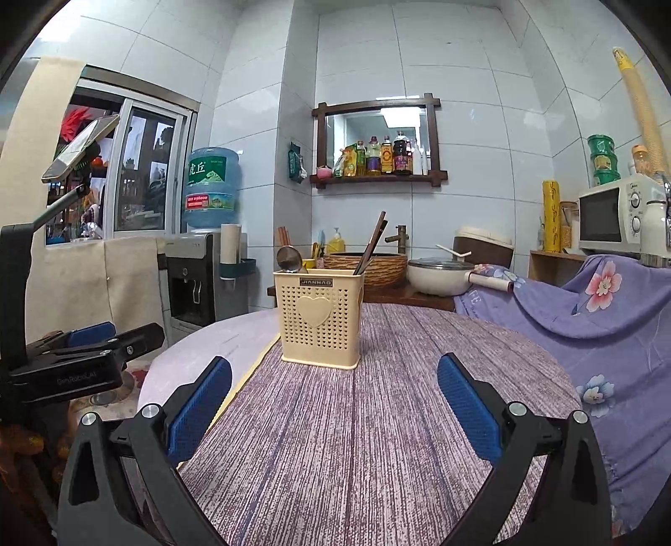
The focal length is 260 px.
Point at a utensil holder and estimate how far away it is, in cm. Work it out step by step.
Pixel: (318, 302)
Edges: (279, 317), (359, 320)
Size in the image = √((359 − 279)² + (320 − 317)²) = 80 px
True size ≈ 13.4 cm
Distance = focal length × true size / size in the image = 260 × 13.4 / 80 = 43.5 cm
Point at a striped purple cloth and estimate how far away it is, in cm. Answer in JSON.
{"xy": [318, 455], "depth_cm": 21.7}
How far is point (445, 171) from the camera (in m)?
1.203
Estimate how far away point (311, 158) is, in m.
1.472
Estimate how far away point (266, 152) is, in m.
1.134
